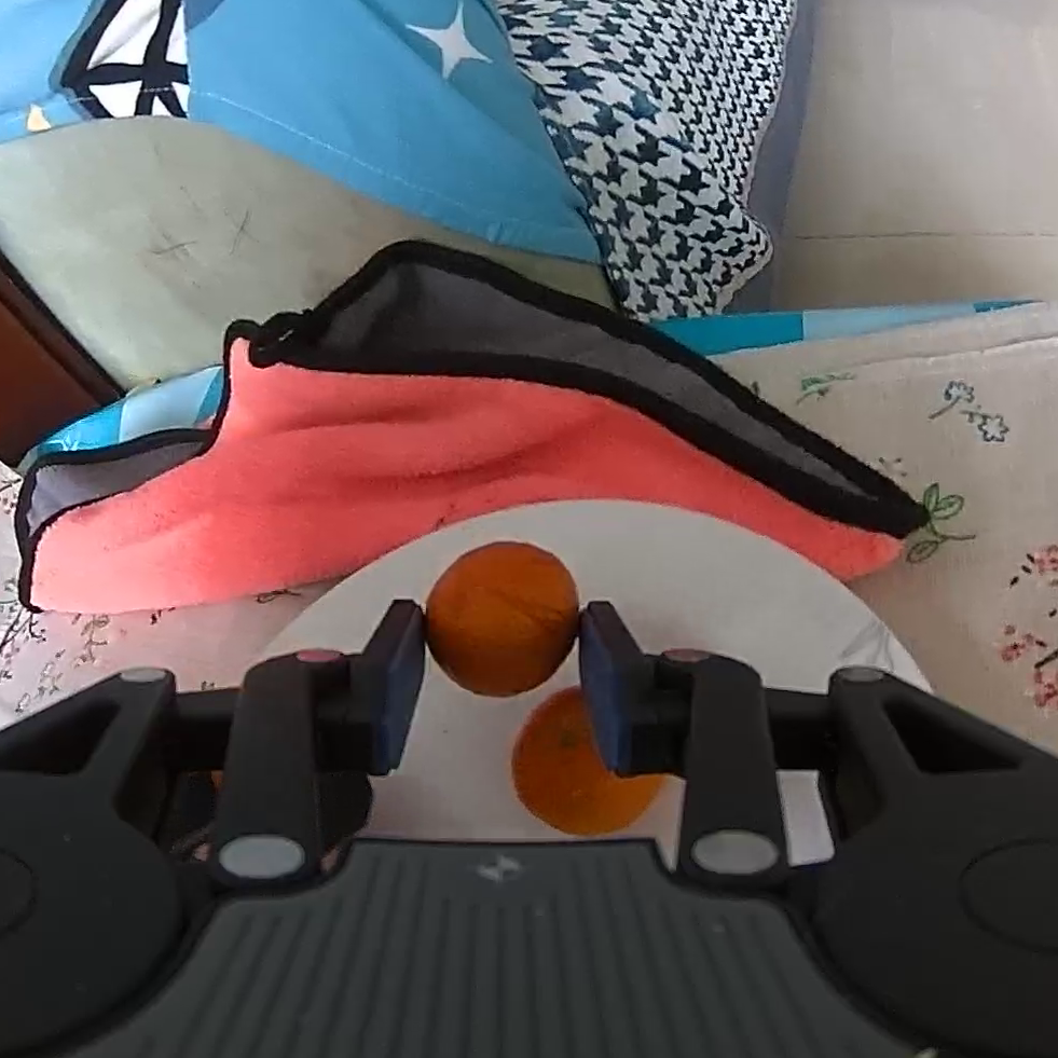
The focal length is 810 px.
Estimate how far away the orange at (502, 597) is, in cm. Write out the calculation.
True size ≈ 2.7 cm
Edge pixels: (502, 543), (502, 696)
Size in pixels = 696 - 543 = 153 px
Distance = focal length · true size / size in pixels = 810 · 2.7 / 153 = 14.3 cm
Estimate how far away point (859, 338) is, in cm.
22.9
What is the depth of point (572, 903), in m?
0.051
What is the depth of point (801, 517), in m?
0.181
